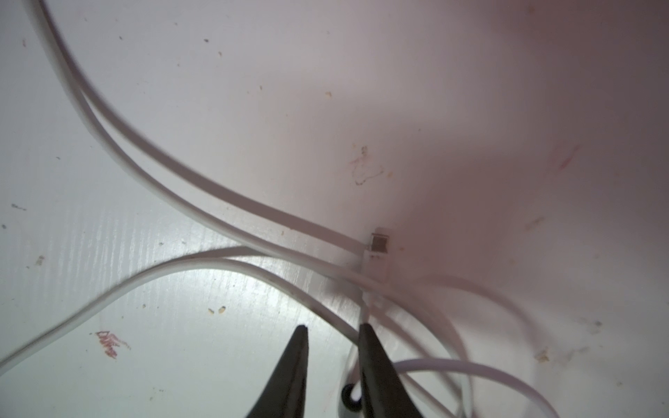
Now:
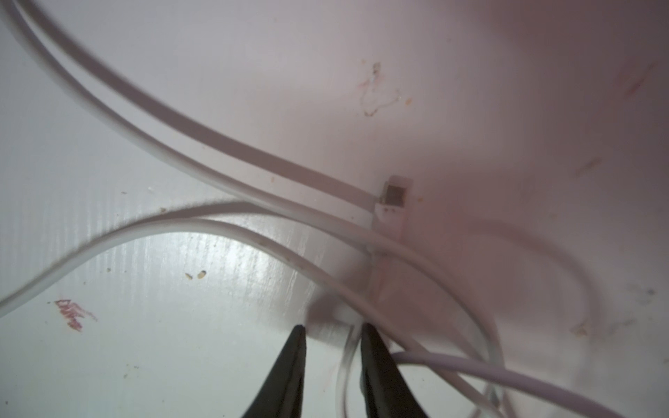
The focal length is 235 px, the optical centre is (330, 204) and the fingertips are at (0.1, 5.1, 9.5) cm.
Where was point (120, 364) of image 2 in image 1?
[147, 388]
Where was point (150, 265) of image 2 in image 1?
[179, 302]
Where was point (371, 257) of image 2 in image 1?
[362, 297]
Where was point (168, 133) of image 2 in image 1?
[199, 195]
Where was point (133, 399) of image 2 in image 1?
out of view
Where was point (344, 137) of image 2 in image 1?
[339, 200]
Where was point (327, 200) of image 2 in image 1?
[326, 249]
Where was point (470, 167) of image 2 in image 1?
[440, 222]
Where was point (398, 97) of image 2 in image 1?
[382, 171]
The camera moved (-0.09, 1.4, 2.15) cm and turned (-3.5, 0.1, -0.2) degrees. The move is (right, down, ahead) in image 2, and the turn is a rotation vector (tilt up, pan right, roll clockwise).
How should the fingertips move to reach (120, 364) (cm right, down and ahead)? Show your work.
Same point in image 1: (147, 388)
Lens distortion: small
With the camera's turn undone = (147, 388) rotated by (3.5, -0.1, 0.2) degrees = (154, 365)
Shift in x = 154 - 120 = 34 px
Pixels from centre = 154 - 330 = -176 px
Depth = (focal length · move right - pixels from centre · move ahead) / shift = (235 · (-0.09) - (-176) · 2.15) / 34 = (-21.15 - (-378.4)) / 34 = 357.25 / 34 = 10.5 cm
Right of the camera ≈ -9.4 cm
Down from the camera ≈ 6.7 cm
Offset = (right, down, depth) - fingertips = (-9.4, 6.7, 10.5) - (0.1, 5.1, 9.5) = (-9.5, 1.6, 1.0) cm
Is that point where the fingertips would close? no
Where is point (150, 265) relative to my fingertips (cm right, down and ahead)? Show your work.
Same point in image 1: (179, 302)
Lens distortion: small
With the camera's turn undone = (179, 302) rotated by (3.5, -0.1, 0.2) degrees = (182, 285)
Shift in x = 182 - 150 = 32 px
Pixels from centre = 182 - 330 = -148 px
Depth = (focal length · move right - pixels from centre · move ahead) / shift = (235 · (-0.09) - (-148) · 2.15) / 32 = (-21.15 - (-318.2)) / 32 = 297.05 / 32 = 9.3 cm
Right of the camera = (x - centre x) · depth / focal length = (150 - 330) · 9.3 / 235 = -7.1 cm
Down from the camera = (y - centre y) · depth / focal length = (265 - 204) · 9.3 / 235 = 2.4 cm
Offset = (right, down, depth) - fingertips = (-7.1, 2.4, 9.3) - (0.1, 5.1, 9.5) = (-7.2, -2.7, -0.2) cm
Is that point where the fingertips would close? no
